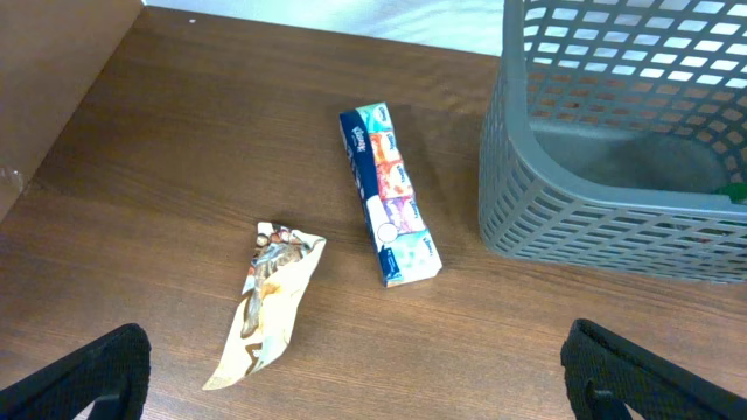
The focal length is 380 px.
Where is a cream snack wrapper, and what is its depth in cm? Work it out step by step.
Position in the image: (288, 249)
Endpoints: (243, 377), (293, 230)
Span in the image = √((293 - 243)² + (377 - 230)²) = 155 px
Actual span ≈ 18.2 cm
Distance = focal length · actual span / span in the image = 380 · 18.2 / 155 = 44.6 cm
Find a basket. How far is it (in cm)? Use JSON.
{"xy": [613, 147], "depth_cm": 58.4}
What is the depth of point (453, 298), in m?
0.511
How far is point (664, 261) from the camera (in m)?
0.422
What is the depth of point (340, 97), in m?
0.653
